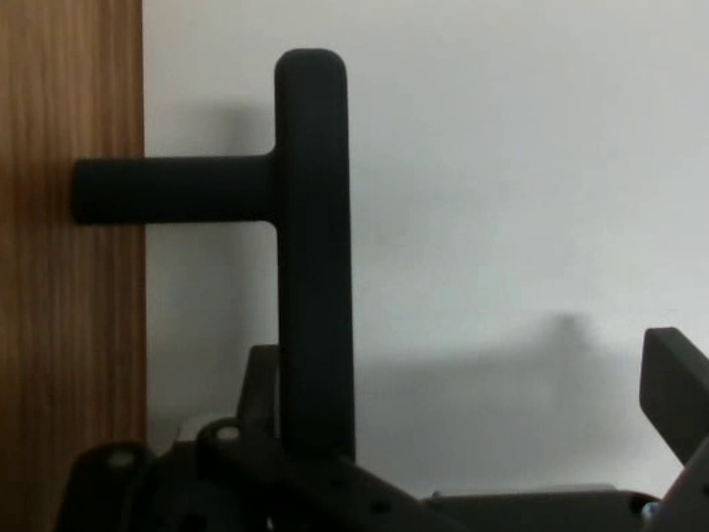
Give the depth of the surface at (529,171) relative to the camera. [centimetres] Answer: Estimated at 21.3cm.
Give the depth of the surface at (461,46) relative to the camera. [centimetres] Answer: Estimated at 21.5cm.
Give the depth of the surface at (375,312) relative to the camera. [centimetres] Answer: Estimated at 21.1cm.
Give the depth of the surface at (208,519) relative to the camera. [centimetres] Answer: Estimated at 12.6cm.
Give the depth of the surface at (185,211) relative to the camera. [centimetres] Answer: Estimated at 16.0cm.
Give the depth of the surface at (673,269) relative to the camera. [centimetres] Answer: Estimated at 21.1cm.
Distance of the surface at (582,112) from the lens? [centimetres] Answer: Depth: 21.4cm.
